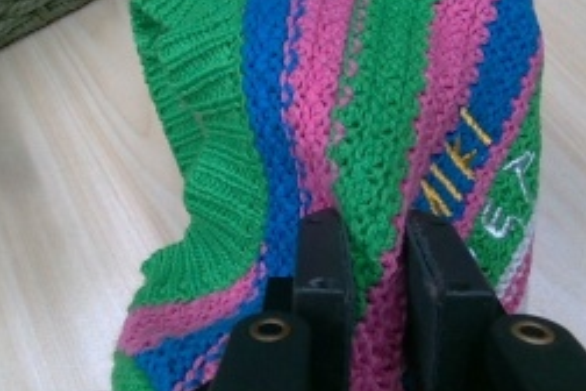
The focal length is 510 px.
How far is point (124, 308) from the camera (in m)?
0.234
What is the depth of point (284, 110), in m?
0.108
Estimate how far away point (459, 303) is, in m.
0.071
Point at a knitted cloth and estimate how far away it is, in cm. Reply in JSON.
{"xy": [340, 45], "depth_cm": 10.9}
